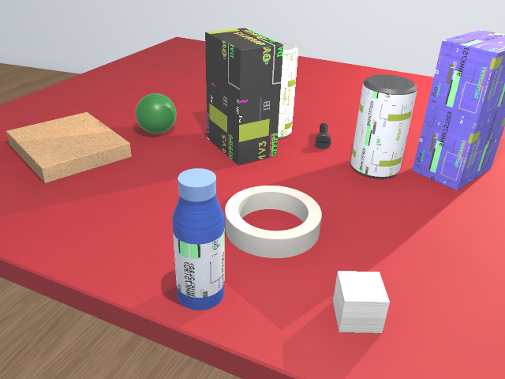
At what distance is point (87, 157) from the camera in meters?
0.622

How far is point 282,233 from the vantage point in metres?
0.486

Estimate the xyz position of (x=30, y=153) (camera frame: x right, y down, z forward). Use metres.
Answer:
(-0.285, -0.046, 0.618)

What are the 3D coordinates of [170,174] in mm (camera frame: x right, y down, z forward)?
(-107, -20, 630)

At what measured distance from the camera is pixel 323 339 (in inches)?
15.76

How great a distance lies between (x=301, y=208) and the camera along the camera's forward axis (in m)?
0.543

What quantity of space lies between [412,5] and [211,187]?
2.881 meters

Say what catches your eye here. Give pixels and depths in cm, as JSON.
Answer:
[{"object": "bottle", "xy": [199, 241], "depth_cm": 38.5}, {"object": "ball", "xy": [155, 113], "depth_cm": 69.4}]

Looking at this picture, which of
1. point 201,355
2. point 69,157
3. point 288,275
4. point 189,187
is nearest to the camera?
point 189,187

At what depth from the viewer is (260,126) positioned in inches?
25.33

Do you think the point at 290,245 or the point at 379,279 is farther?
the point at 290,245

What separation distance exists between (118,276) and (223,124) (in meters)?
0.282

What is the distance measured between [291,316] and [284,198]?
0.167 meters

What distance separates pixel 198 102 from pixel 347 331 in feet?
1.807

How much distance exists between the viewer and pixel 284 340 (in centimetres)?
39.8

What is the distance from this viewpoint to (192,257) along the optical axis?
1.293 ft

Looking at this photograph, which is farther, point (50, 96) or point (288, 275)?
point (50, 96)

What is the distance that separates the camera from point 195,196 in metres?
0.371
